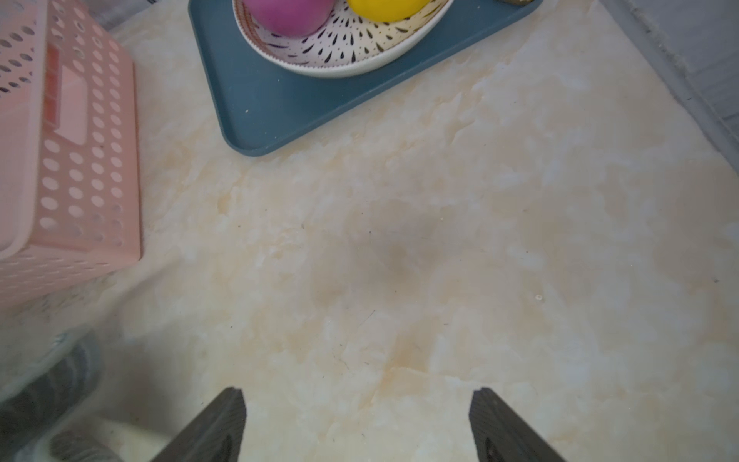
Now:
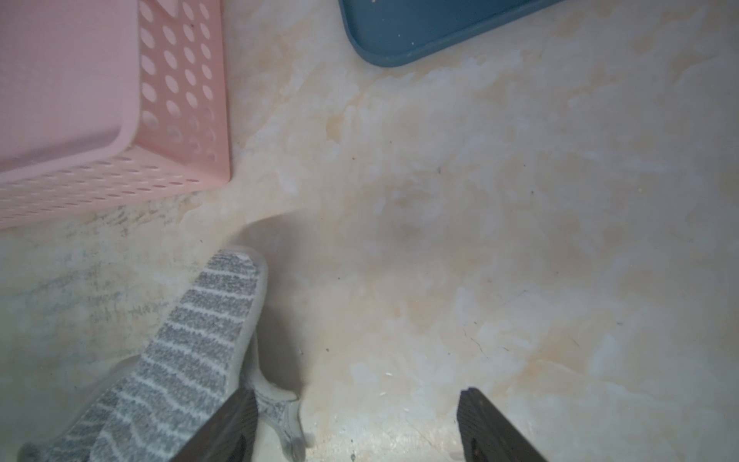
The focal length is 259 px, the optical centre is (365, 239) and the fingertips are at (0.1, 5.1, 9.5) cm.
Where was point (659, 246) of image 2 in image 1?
[462, 259]
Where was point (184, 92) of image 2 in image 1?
[89, 197]
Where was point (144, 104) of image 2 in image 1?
[41, 212]
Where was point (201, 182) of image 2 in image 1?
[110, 264]
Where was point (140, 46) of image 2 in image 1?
[40, 172]
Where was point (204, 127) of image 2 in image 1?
[111, 220]
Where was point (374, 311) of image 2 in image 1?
[261, 350]
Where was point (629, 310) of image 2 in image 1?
[450, 312]
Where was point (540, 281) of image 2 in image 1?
[384, 301]
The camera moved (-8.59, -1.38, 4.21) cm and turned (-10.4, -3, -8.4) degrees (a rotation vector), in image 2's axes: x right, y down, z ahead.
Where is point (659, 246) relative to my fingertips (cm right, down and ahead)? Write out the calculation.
Match in image 1: (462, 259)
Lens distortion: small
Without the rotation = (462, 259) rotated by (10.4, 3, 8.4) degrees = (477, 227)
Shift in x = 477 - 659 = -182 px
Pixels from centre = 477 - 365 = 112 px
Depth = (focal length * move right - pixels from centre * move ahead) / shift = (259 * (-8.59) - 112 * 4.21) / (-182) = (-2224.81 - 471.52) / (-182) = -2696.33 / (-182) = 14.8 cm
Right of the camera = (x - centre x) * depth / focal length = (659 - 365) * 14.8 / 259 = 16.8 cm
Down from the camera = (y - centre y) * depth / focal length = (246 - 239) * 14.8 / 259 = 0.4 cm
Offset = (right, down, depth) - fingertips = (16.8, 0.4, 14.8) - (0.1, 5.1, 9.5) = (16.7, -4.7, 5.3) cm
Between the fingers? no
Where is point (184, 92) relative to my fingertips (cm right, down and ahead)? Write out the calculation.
Match in image 1: (89, 197)
Lens distortion: small
Without the rotation = (89, 197) rotated by (10.4, 3, 8.4) degrees = (113, 110)
Shift in x = 113 - 184 = -71 px
Pixels from centre = 113 - 365 = -252 px
Depth = (focal length * move right - pixels from centre * move ahead) / shift = (259 * (-8.59) - (-252) * 4.21) / (-71) = (-2224.81 - (-1060.92)) / (-71) = -1163.89 / (-71) = 16.4 cm
Right of the camera ≈ -11.6 cm
Down from the camera ≈ -8.7 cm
Offset = (right, down, depth) - fingertips = (-11.6, -8.7, 16.4) - (0.1, 5.1, 9.5) = (-11.7, -13.8, 6.9) cm
Between the fingers? no
